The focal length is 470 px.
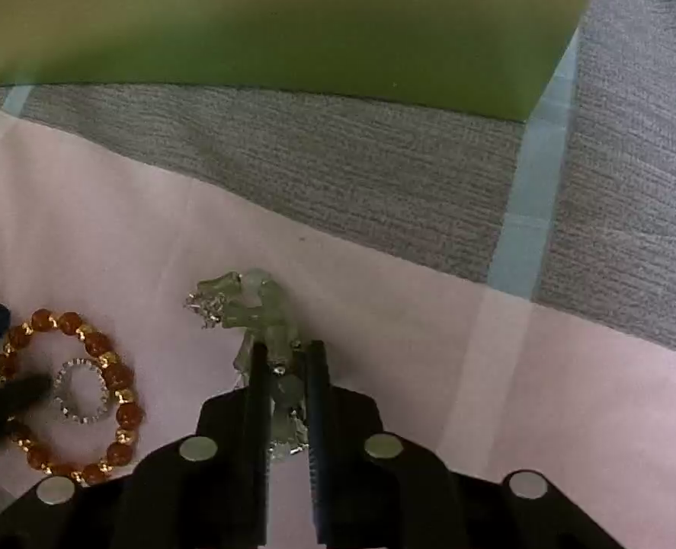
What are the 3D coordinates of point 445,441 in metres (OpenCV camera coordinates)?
(0.031, 0.047, 0.124)

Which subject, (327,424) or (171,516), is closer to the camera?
(171,516)

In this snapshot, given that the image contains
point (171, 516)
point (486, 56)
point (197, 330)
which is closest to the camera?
point (171, 516)

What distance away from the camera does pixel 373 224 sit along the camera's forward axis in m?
0.14

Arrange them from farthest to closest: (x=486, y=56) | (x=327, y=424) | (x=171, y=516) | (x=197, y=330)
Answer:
(x=197, y=330) > (x=486, y=56) > (x=327, y=424) > (x=171, y=516)

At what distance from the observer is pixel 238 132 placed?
0.15 metres

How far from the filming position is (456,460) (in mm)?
123

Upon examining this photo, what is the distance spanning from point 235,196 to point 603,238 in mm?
118

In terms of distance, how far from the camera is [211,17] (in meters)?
0.11

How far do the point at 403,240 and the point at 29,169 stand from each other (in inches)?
5.62

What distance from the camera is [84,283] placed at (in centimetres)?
14.0

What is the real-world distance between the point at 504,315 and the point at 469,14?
8.2 centimetres

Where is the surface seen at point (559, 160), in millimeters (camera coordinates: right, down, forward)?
(73, -36, 139)

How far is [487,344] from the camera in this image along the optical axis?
0.13m

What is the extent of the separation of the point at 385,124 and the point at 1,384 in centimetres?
16.2

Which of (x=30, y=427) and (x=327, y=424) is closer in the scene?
(x=327, y=424)

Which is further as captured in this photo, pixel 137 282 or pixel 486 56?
pixel 137 282

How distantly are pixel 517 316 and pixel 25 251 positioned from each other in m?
0.17

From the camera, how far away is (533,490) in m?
0.07

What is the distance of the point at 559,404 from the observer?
0.406 feet

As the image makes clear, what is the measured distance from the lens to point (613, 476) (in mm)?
117

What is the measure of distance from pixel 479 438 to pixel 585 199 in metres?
0.08

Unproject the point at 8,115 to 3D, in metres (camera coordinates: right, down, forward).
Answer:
(-0.142, -0.068, 0.158)
